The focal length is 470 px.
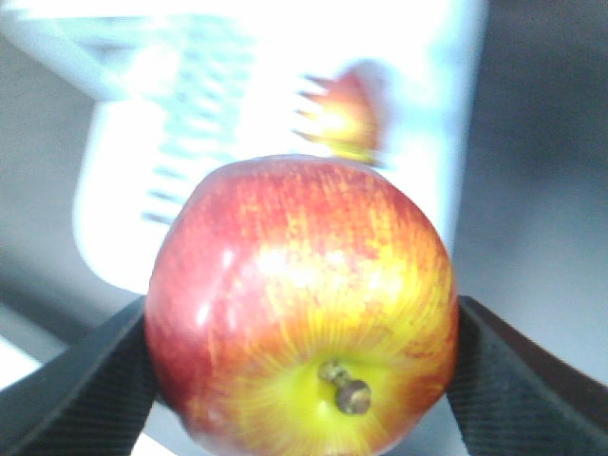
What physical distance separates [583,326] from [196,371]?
31.5 cm

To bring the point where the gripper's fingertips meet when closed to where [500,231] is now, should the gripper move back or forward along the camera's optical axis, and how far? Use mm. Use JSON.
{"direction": "forward", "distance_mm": 220}

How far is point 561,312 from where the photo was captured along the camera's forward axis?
0.33m

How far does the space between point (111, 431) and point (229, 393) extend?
0.073 feet

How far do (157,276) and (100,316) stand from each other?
1.222 ft

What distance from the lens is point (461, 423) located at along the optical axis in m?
0.11

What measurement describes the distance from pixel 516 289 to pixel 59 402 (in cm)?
32.3

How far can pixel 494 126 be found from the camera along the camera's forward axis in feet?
1.17

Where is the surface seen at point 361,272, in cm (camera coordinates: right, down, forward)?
(1.1, 1.1, 9.1)

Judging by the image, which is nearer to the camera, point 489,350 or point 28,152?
point 489,350

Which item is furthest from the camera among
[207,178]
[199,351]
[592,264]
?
[592,264]

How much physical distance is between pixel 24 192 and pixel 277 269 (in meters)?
0.50

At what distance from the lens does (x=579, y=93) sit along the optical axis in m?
0.34

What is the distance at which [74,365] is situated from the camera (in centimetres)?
8.2

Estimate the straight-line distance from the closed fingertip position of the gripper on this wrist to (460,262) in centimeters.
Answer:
25.1

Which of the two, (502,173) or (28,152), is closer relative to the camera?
(502,173)

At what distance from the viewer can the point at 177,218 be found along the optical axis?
0.12 metres

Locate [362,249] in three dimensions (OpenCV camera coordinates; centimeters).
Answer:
(1.2, 0.7, 9.4)

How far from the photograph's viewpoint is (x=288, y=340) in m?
0.09

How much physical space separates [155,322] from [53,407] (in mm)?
29

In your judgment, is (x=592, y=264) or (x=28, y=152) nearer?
(x=592, y=264)

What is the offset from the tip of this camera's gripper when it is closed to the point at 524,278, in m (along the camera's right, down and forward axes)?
(0.155, 0.014, 0.211)

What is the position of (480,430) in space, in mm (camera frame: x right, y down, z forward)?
(36, 44, 97)

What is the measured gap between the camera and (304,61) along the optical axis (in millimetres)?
377

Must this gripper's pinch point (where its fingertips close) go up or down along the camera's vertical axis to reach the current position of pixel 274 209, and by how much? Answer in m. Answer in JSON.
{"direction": "up", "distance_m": 0.031}

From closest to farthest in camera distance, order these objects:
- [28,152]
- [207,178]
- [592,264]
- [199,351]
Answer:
[199,351], [207,178], [592,264], [28,152]

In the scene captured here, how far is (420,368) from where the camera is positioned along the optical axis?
100 mm
